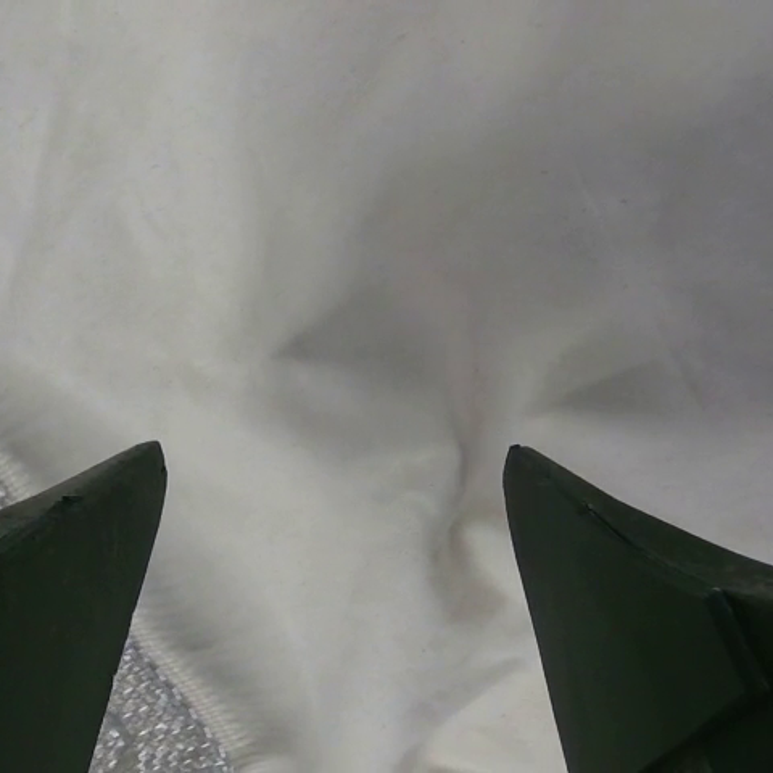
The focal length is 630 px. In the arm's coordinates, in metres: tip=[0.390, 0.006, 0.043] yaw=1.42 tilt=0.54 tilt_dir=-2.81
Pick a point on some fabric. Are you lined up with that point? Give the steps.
Fabric: at (350, 248)
Going straight down, the gripper lands at: (364, 411)
Gap right in the image ≈ -0.004 m
Gap up in the image ≈ 0.044 m
Image right, in the arm's axes = (cos(yaw), sin(yaw)) = (cos(1.42), sin(1.42)) = (0.150, 0.989)
Image up, in the arm's axes = (-sin(yaw), cos(yaw)) = (-0.989, 0.150)
Move = gap right × image right + gap up × image up = -0.004 × (0.150, 0.989) + 0.044 × (-0.989, 0.150) = (-0.044, 0.003) m
Goal = tip + move = (0.390, 0.006) + (-0.044, 0.003) = (0.346, 0.009) m
Length of the move = √((-0.044)² + 0.003²) = 0.044 m
Lined up (within 0.02 m)? 0.044 ≥ 0.02, so no
